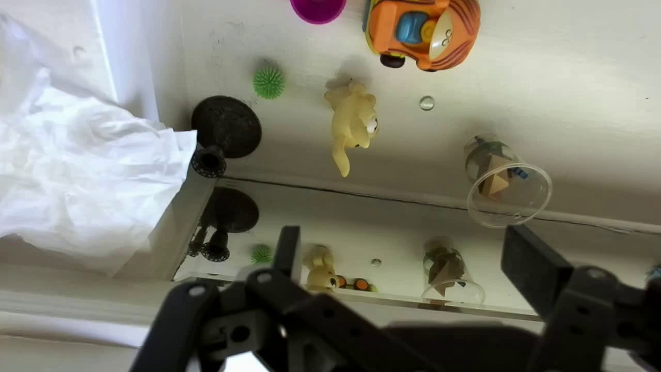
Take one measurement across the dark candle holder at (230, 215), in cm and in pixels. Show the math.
Physical size ≈ 11.5 cm
Edge pixels: (210, 260), (241, 191)
Size in the image = √((241 - 210)² + (260 - 191)²) = 76 px
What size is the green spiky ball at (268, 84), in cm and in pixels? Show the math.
Physical size ≈ 3.7 cm
Edge pixels: (268, 67), (268, 99)
Size in the image = 99 - 67 = 32 px
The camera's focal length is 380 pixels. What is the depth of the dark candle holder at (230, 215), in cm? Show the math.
Distance = focal length · physical size / size in the image = 380 · 11.5 / 76 = 57.5 cm
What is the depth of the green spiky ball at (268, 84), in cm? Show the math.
Distance = focal length · physical size / size in the image = 380 · 3.7 / 32 = 43.9 cm
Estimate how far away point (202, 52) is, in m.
0.46
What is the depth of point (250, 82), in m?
0.48
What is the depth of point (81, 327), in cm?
33.5
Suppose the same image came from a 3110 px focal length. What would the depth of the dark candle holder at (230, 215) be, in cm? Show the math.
Distance = focal length · physical size / size in the image = 3110 · 11.5 / 76 = 470.6 cm
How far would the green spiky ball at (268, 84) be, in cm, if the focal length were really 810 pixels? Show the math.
Distance = focal length · physical size / size in the image = 810 · 3.7 / 32 = 93.7 cm
